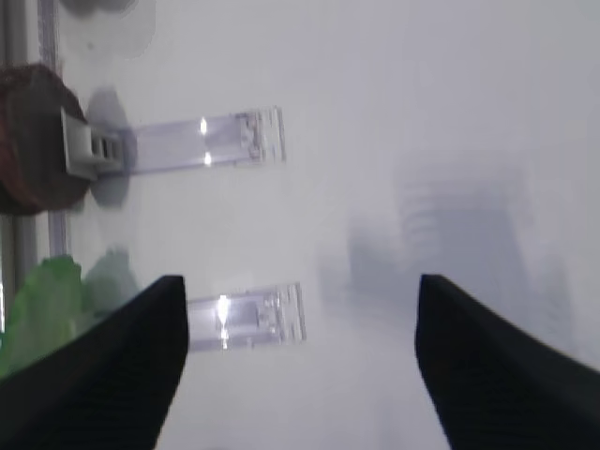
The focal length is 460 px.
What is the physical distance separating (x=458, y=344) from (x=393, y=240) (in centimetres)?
23.0

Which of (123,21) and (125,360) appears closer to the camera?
(125,360)

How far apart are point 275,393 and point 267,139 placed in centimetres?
17.9

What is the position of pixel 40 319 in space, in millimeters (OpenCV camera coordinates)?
(-146, 61, 258)

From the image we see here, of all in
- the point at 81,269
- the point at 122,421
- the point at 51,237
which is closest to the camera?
the point at 122,421

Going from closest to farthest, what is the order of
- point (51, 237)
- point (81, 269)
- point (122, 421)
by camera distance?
point (122, 421) → point (81, 269) → point (51, 237)

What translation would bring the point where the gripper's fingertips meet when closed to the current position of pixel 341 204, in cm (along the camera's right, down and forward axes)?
(2.8, -2.9, 20.4)

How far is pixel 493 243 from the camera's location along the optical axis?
12.49 inches

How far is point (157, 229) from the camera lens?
0.334 m

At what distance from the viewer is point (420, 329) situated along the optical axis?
0.118 meters

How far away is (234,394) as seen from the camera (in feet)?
1.049

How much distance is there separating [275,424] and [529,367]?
10.82 inches

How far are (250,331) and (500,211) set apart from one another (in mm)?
193

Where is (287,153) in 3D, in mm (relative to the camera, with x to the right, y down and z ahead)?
(-11, -42, 332)

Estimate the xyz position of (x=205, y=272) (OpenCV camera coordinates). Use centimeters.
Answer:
(-7.0, 4.4, 32.9)

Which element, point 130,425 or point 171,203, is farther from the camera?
point 171,203

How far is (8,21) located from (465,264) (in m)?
0.384

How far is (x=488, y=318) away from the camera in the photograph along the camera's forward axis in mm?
94

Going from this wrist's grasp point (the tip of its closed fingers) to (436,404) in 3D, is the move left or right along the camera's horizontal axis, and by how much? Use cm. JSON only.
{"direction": "right", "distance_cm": 3.2}

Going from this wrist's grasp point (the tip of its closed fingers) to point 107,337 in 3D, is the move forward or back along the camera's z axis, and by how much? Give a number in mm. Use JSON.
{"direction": "back", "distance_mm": 37}

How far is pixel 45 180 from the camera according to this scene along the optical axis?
0.903 feet

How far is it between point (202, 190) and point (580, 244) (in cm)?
26.5

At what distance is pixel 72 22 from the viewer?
0.350m

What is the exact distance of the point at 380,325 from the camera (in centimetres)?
31.7

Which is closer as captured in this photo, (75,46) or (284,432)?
(284,432)

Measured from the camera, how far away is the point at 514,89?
0.324 metres

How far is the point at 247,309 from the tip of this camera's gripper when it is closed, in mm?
211
